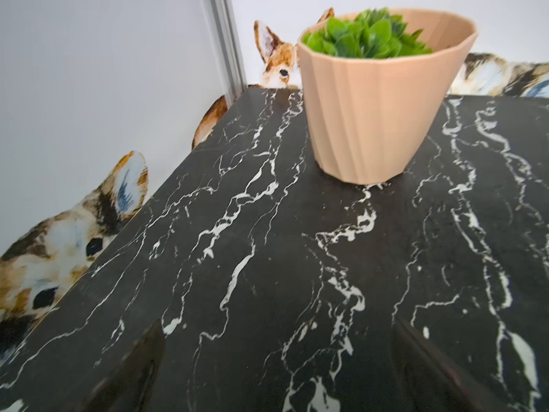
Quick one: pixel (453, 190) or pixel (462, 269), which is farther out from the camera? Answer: pixel (453, 190)
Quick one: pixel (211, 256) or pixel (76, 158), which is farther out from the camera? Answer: pixel (76, 158)
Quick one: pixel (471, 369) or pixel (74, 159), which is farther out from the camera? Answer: pixel (74, 159)
